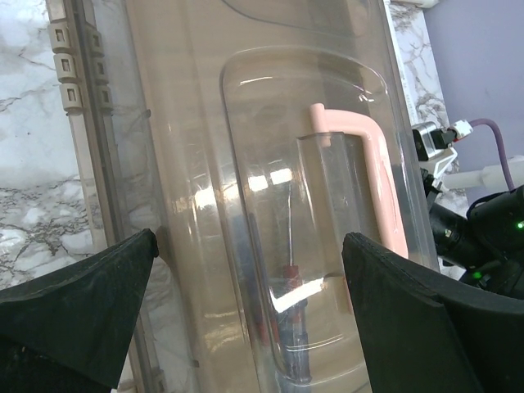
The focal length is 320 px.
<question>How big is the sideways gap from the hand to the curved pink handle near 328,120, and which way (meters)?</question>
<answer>right: 0.044 meters</answer>
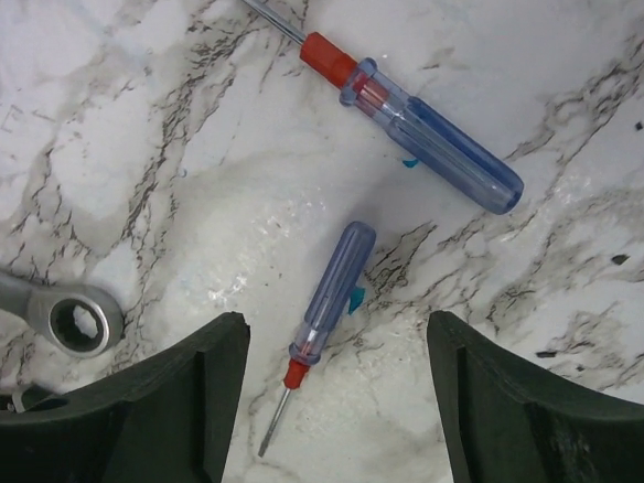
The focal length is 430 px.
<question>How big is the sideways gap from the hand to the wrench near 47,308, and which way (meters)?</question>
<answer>left: 0.147 meters</answer>
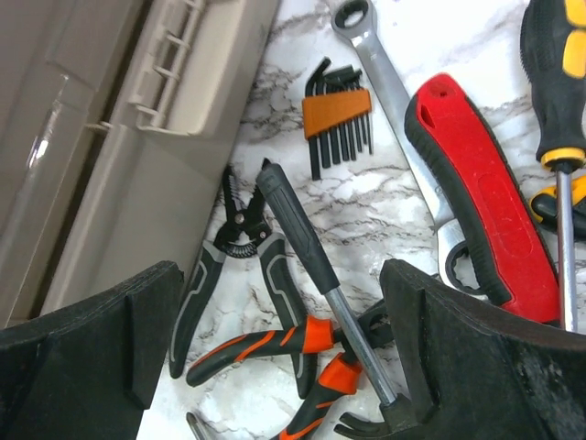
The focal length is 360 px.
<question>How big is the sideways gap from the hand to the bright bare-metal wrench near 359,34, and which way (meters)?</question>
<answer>right: 0.053 meters</answer>
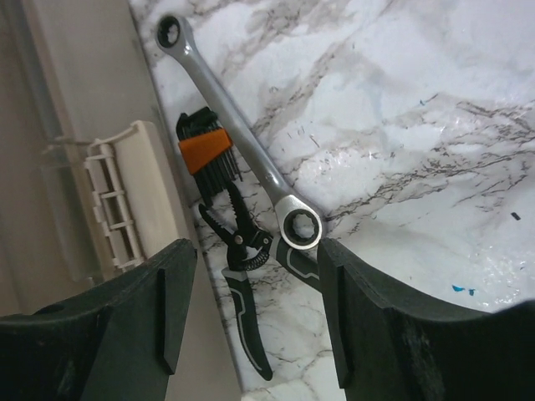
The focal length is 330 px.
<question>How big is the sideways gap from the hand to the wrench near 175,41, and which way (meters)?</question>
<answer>left: 0.073 meters</answer>
